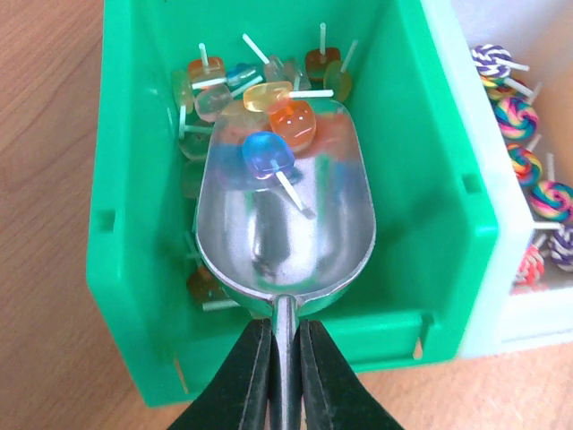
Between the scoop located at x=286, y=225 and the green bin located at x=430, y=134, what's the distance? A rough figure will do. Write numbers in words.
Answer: six centimetres
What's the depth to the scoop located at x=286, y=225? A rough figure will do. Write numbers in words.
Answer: thirteen centimetres
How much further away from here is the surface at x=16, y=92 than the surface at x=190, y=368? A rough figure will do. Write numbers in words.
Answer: eight centimetres
